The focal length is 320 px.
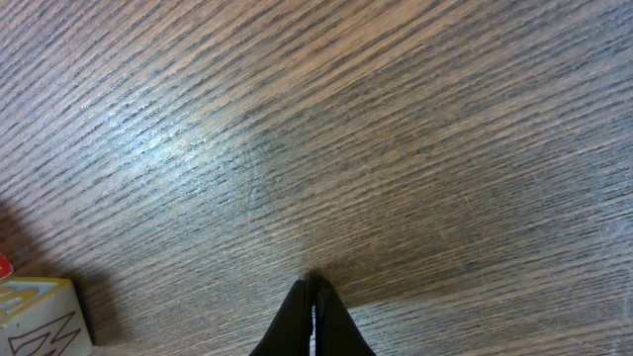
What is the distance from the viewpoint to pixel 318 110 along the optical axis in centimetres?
8.3

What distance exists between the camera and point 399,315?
3.72 inches

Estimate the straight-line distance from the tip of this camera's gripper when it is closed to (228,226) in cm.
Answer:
3.2

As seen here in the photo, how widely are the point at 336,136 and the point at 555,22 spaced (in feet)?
0.176

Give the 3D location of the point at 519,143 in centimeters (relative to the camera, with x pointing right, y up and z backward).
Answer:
(4.9, 0.8, -7.6)

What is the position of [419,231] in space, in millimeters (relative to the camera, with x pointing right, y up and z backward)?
(29, -15, -86)

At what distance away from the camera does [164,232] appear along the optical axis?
4.03 inches

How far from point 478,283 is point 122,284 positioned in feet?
0.379

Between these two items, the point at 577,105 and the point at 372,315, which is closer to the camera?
the point at 577,105

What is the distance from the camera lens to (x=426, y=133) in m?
0.079

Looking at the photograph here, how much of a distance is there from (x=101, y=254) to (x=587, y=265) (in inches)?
5.75

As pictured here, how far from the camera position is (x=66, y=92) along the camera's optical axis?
9.5cm

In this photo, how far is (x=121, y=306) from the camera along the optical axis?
4.52 inches

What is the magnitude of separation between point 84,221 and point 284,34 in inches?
3.57

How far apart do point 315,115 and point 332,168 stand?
0.015 meters

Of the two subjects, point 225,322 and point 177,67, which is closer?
point 177,67

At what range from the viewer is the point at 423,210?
85mm

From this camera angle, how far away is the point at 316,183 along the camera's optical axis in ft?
0.289

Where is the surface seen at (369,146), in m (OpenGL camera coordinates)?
(0.014, 0.008, -0.083)

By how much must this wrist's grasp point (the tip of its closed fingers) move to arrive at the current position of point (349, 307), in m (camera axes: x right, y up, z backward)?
(0.011, -0.004, -0.002)

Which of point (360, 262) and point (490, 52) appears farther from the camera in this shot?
point (360, 262)

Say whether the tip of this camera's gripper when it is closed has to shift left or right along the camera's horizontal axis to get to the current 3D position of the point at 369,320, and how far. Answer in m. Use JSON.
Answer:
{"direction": "right", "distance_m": 0.017}

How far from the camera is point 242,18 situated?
0.080m

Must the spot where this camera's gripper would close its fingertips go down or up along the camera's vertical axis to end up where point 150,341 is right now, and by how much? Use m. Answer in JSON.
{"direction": "down", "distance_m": 0.026}
